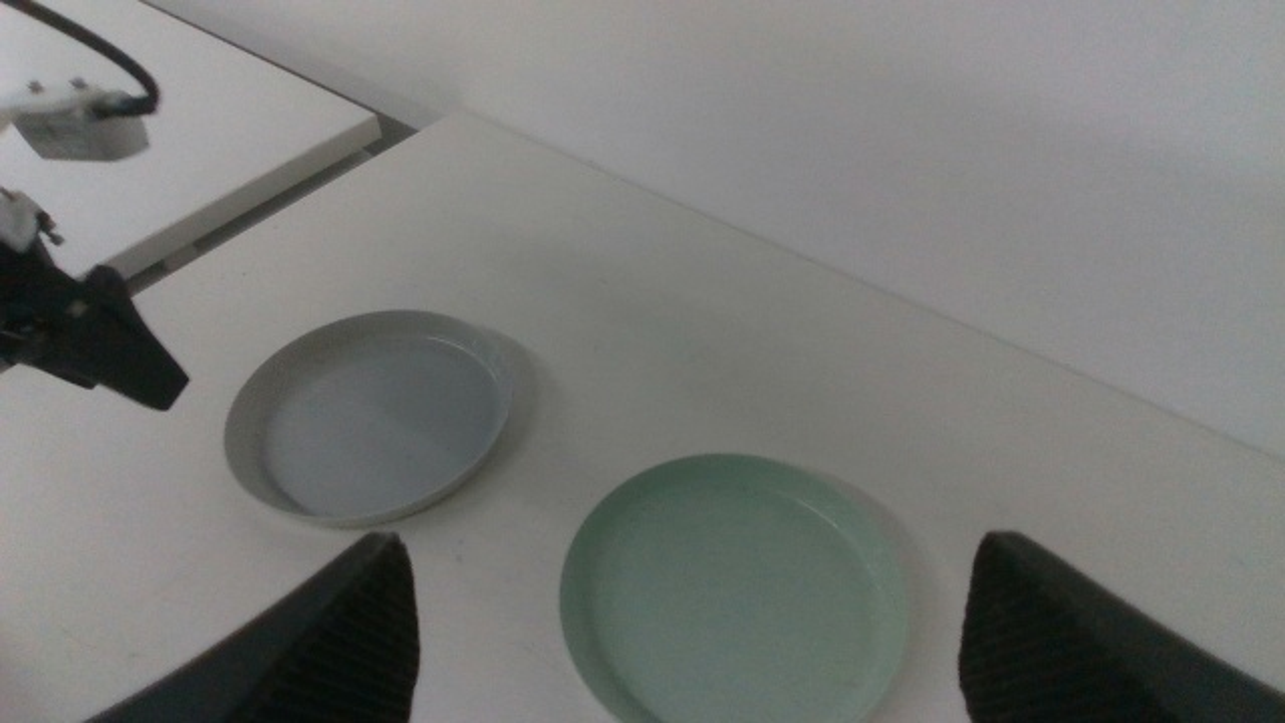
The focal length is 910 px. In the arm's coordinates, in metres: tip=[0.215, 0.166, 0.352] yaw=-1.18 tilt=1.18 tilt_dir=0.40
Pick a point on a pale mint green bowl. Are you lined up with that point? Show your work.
Pale mint green bowl: pixel (733, 591)
Where the gripper would land if lowered straight down: below the picture
Offset right in the picture ≈ 0.034 m
Offset up in the picture ≈ 0.224 m
Picture right, in the arm's axes = (cos(yaw), sin(yaw)) = (cos(-1.18), sin(-1.18)) = (0.381, -0.925)
Picture up, in the arm's axes = (-sin(yaw), cos(yaw)) = (0.925, 0.381)
Move = offset right × picture right + offset up × picture up = 0.034 × (0.381, -0.925) + 0.224 × (0.925, 0.381) = (0.220, 0.054) m
New position = tip + move = (0.215, 0.166) + (0.220, 0.054) = (0.435, 0.220) m
Distance to move = √(0.220² + 0.054²) = 0.227 m
Lined up (within 0.02 m)? 0.227 ≥ 0.02, so no
